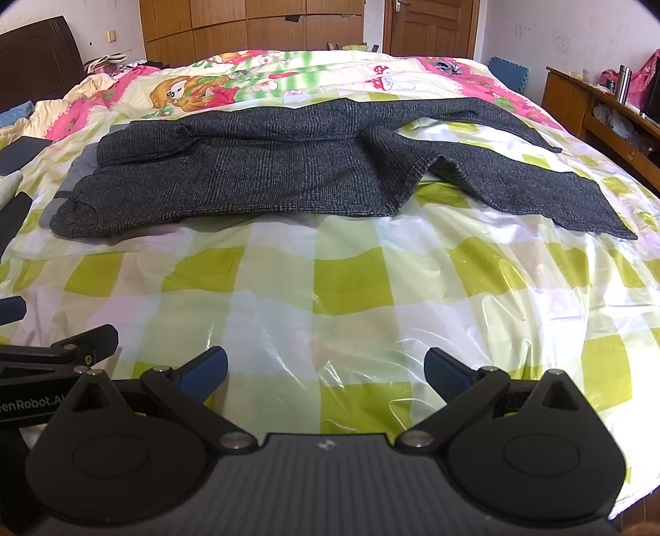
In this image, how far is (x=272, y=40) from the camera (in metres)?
1.639

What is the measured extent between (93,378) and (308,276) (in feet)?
0.556

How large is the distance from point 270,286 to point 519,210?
0.256 meters

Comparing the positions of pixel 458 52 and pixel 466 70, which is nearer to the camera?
pixel 466 70

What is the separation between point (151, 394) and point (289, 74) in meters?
0.890

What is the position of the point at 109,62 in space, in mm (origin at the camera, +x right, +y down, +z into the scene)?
(-1153, -1149, 999)

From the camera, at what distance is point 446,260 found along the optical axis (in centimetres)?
22.3

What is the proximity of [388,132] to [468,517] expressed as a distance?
397 mm

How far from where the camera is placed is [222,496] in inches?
1.56

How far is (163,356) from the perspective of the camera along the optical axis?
0.512 feet

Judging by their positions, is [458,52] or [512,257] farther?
[458,52]

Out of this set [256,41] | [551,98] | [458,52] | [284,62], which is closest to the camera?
[284,62]

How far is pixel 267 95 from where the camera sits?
54.6cm

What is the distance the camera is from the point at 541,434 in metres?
0.049

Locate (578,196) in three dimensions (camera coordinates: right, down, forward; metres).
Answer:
(0.364, -0.121, 0.328)

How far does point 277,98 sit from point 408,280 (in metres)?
0.504

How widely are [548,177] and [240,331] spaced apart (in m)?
0.447

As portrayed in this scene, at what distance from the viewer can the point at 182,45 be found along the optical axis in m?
1.559

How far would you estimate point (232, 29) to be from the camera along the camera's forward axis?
153.8 cm

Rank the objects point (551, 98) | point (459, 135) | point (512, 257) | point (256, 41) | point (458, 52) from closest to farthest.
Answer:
point (512, 257), point (459, 135), point (551, 98), point (256, 41), point (458, 52)

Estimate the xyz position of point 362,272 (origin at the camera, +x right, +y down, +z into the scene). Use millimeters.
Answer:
(25, -5, 223)

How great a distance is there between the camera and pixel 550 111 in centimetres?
109.4

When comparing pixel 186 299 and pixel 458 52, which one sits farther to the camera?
pixel 458 52
